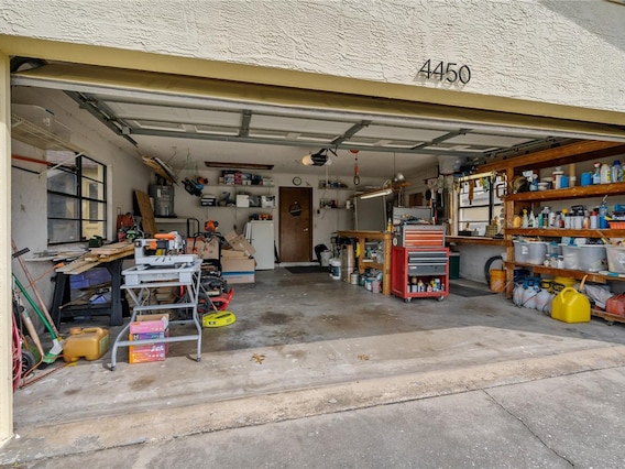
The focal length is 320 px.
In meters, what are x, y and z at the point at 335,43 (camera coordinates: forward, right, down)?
(1.95, 0.14, -1.18)

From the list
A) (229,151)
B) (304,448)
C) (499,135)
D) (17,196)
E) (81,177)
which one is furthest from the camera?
(229,151)

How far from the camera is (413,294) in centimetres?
471

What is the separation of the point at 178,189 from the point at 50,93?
507 centimetres

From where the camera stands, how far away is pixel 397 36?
2.02 metres

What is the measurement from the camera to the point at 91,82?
77.8 inches

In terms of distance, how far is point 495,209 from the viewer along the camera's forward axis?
5930 mm

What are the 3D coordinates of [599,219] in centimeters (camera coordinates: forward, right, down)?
(375, 355, -18)

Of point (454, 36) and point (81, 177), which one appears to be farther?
point (81, 177)

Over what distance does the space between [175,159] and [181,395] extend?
225 inches

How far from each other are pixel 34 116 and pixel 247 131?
6.12 ft

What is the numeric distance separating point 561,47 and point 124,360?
4326 millimetres

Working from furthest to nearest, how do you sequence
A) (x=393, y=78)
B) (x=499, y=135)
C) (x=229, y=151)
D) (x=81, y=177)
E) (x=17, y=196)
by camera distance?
(x=229, y=151) > (x=81, y=177) > (x=499, y=135) > (x=17, y=196) > (x=393, y=78)

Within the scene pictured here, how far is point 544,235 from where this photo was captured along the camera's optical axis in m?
4.39

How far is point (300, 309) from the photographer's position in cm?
436

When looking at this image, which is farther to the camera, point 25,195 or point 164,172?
point 164,172

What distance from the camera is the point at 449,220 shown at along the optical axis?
6722 mm

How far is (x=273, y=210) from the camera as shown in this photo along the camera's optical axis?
8928mm

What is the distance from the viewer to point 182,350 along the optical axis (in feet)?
9.89

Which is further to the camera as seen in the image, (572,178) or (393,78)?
(572,178)

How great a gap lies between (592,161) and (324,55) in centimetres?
450

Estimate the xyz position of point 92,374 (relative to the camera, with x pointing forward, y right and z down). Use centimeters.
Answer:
(257, -171, 110)

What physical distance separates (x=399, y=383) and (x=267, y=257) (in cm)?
614
